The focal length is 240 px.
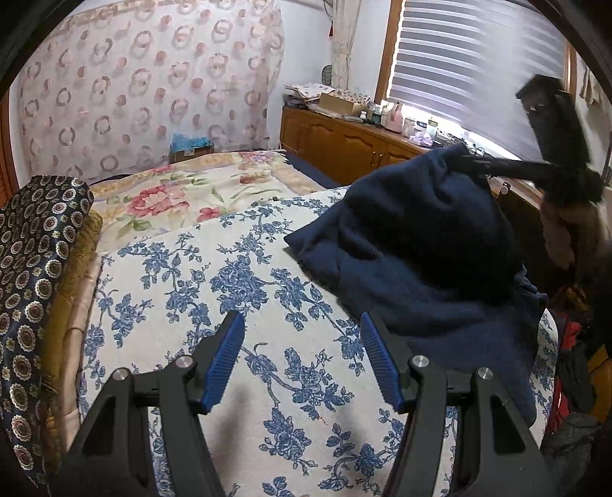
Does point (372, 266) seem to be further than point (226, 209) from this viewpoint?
No

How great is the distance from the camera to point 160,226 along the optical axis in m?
0.674

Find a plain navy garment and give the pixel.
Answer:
(421, 245)

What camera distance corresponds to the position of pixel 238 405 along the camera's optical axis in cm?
12.9

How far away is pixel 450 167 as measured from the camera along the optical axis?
0.606ft

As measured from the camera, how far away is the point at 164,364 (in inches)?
5.42

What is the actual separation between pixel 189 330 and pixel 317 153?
6.047 ft

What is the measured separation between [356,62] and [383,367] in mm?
2289

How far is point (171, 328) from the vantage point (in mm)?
162

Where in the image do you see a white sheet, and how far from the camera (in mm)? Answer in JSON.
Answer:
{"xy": [237, 291], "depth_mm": 203}

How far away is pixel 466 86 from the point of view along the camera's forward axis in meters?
1.004

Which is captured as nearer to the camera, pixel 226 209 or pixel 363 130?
pixel 226 209

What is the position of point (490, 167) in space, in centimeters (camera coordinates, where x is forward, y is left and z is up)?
(15.5, -17.3, 8.0)

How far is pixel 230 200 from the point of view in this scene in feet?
2.781

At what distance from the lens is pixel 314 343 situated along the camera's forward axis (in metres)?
0.175

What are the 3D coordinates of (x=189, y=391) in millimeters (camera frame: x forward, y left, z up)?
(62, 38, -46)

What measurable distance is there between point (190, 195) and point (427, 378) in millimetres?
964

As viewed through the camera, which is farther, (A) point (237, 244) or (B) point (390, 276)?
(A) point (237, 244)

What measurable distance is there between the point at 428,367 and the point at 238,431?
122mm
